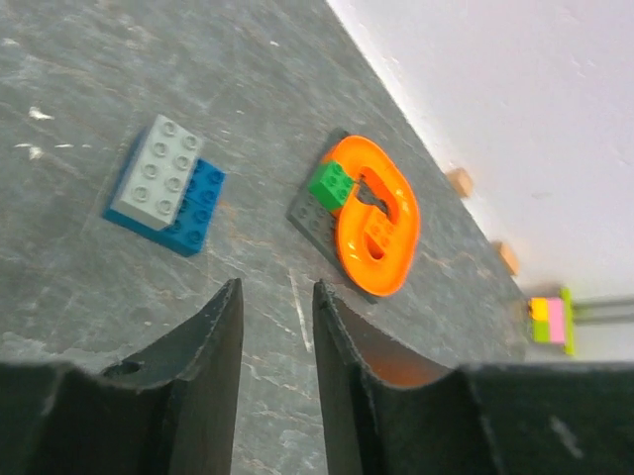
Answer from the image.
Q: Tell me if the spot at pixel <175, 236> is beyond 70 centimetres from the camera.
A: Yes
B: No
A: B: No
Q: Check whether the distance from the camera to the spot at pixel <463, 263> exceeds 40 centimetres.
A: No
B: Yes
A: B: Yes
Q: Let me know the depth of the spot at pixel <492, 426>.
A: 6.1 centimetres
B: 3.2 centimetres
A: B: 3.2 centimetres
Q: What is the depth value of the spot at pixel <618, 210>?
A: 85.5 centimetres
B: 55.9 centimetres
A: B: 55.9 centimetres
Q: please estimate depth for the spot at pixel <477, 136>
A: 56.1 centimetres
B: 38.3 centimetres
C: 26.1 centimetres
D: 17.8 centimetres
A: A: 56.1 centimetres
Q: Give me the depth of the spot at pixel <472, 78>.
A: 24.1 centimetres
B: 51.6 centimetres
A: B: 51.6 centimetres
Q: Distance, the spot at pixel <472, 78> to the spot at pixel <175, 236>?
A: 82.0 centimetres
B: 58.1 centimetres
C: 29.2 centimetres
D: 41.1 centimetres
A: D: 41.1 centimetres
